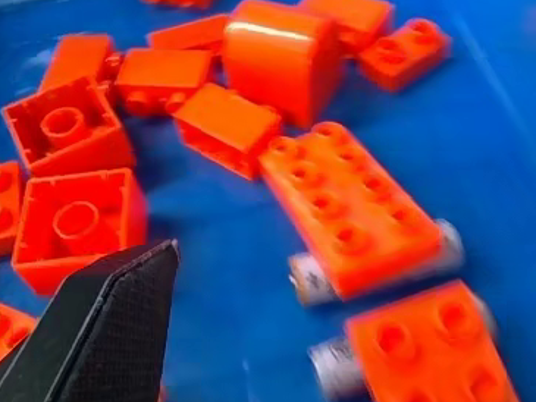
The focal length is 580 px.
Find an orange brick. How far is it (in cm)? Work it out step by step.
Location: (364, 229)
Edges: (300, 232), (388, 176)
Size in the image = √((388 - 300)² + (232 - 176)²) = 104 px
Actual size ≈ 2.9 cm
Distance from the camera = focal length × actual size / size in the image = 580 × 2.9 / 104 = 16.2 cm
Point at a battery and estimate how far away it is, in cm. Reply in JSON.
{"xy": [313, 288], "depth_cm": 15.7}
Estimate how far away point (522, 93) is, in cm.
18.8
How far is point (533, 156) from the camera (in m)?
0.185
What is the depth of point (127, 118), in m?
0.209
